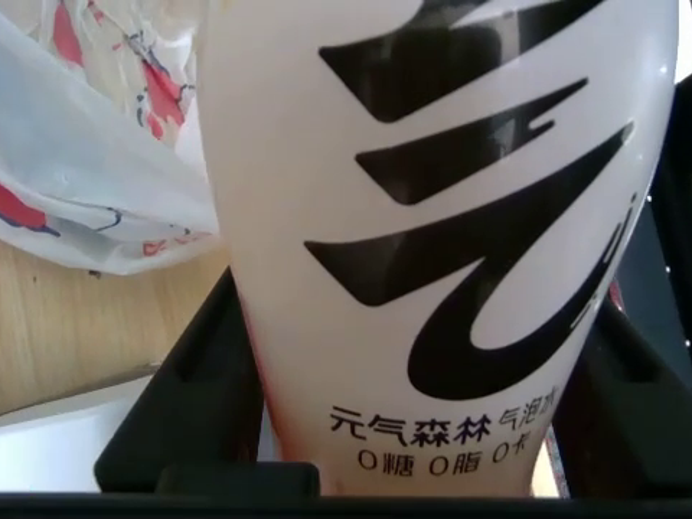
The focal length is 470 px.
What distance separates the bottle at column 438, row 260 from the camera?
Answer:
Around 5.9 cm.
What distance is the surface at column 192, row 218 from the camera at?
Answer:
Roughly 20.3 cm.
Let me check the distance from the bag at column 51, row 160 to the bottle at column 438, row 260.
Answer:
~13.8 cm
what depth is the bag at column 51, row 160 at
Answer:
That's 14.8 cm.
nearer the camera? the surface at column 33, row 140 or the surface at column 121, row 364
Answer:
The surface at column 33, row 140 is closer to the camera.
